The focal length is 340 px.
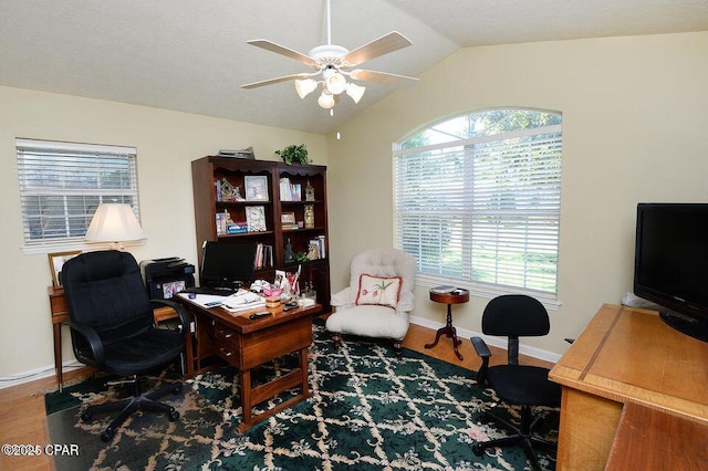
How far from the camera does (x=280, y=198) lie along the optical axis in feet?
13.3

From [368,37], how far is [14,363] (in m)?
3.98

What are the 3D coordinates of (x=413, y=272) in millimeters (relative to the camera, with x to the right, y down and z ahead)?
(626, 392, 3584)

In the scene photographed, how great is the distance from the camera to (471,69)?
333 cm

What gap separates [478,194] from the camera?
3.50m

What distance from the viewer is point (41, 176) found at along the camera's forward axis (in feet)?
9.43

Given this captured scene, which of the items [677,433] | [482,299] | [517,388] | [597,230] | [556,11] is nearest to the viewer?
[677,433]

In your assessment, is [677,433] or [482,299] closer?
[677,433]

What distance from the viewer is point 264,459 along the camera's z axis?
194 cm

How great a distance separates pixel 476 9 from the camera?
2.45m

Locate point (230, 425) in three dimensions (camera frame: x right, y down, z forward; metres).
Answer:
(-0.82, 1.26, 2.26)

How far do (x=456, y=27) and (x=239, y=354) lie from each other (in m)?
3.02

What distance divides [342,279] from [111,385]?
2.81 meters

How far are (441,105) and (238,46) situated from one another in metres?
2.06

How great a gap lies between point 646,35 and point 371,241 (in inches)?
122

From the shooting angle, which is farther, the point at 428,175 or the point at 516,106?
the point at 428,175

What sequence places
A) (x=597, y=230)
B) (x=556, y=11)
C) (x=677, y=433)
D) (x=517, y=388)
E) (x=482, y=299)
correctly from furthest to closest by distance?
(x=482, y=299), (x=597, y=230), (x=556, y=11), (x=517, y=388), (x=677, y=433)

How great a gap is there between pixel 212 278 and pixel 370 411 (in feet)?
5.77

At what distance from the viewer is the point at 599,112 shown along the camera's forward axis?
2.66 m

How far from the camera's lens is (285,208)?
450 centimetres

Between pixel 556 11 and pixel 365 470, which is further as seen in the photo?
pixel 556 11

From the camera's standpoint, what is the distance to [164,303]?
8.70 feet

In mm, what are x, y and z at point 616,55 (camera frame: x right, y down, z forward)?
(1971, -1349, 2543)
